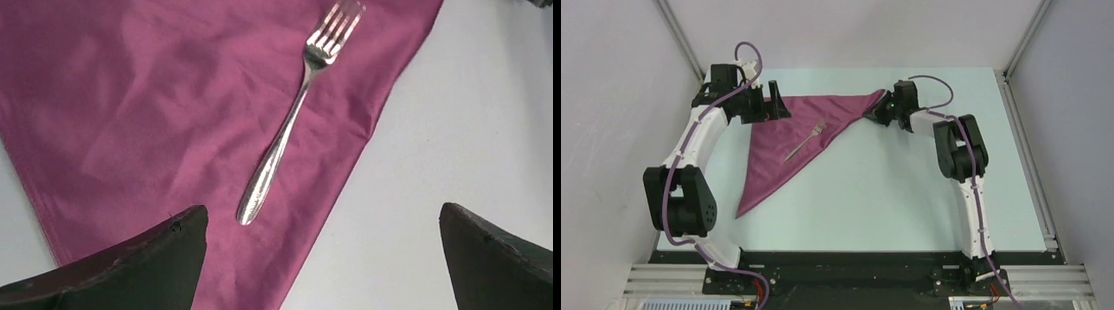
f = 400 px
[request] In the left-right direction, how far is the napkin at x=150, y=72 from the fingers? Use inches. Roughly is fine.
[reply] 4 in left.
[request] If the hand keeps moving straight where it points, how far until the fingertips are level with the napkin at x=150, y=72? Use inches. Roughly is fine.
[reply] 5 in.
